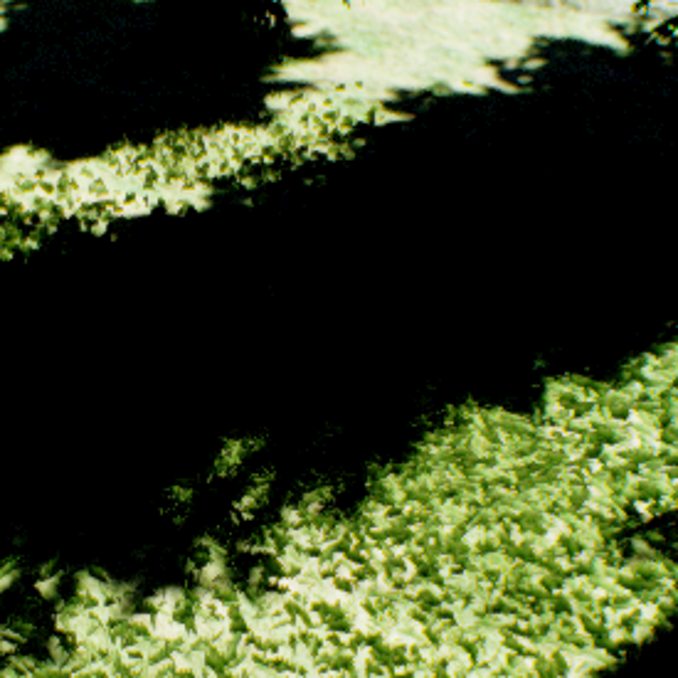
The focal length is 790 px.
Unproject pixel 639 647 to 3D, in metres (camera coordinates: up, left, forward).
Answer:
(-1.42, -1.31, 3.82)

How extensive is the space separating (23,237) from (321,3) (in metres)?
5.66

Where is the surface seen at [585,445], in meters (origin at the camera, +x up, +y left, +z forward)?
(-0.64, -1.33, 4.84)

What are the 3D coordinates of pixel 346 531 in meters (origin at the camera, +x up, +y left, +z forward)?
(-0.99, -0.02, 4.02)

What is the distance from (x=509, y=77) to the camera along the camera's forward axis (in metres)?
9.10

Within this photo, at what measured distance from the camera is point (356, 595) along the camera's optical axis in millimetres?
3777

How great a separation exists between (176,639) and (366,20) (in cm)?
812

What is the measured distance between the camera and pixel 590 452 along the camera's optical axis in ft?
15.7

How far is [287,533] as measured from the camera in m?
3.99

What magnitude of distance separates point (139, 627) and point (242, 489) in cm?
97

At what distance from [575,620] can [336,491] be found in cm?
125

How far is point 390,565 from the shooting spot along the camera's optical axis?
3871mm

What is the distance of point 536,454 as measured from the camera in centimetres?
473

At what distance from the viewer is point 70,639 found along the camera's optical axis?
10.7ft

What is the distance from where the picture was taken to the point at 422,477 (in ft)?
14.5

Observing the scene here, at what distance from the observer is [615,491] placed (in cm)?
456
